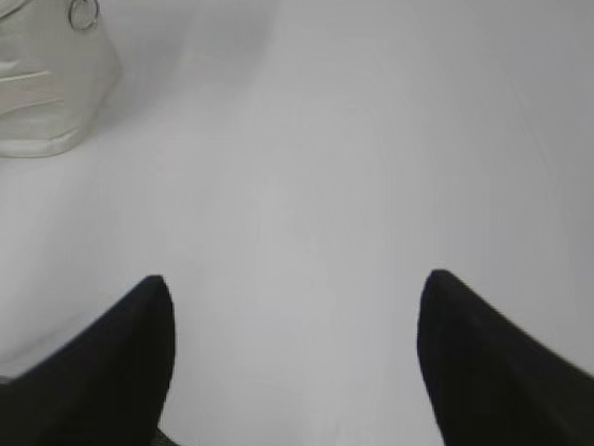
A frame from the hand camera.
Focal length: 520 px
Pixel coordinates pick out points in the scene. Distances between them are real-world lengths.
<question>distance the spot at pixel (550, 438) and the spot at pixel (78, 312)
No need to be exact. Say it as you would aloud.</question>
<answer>thirty-four centimetres</answer>
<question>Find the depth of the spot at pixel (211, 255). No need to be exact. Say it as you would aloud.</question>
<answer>thirty-seven centimetres</answer>
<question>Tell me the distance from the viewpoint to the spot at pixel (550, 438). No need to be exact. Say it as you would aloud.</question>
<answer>six centimetres</answer>
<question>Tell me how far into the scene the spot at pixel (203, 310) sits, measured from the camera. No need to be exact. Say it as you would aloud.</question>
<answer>thirty-five centimetres</answer>
